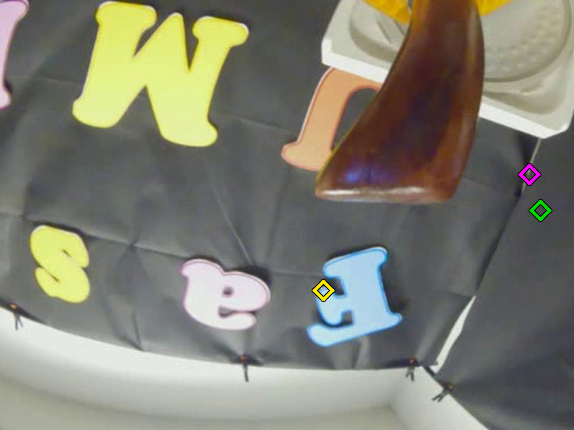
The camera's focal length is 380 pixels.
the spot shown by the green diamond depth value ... 714 mm
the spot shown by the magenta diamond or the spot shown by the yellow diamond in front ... The spot shown by the magenta diamond
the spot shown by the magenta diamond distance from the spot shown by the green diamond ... 107 mm
